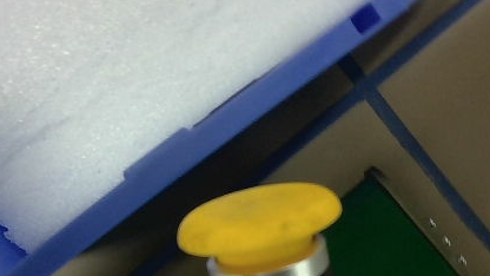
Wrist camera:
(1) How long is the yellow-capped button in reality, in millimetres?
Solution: 44 mm
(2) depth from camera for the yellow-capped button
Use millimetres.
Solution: 135 mm
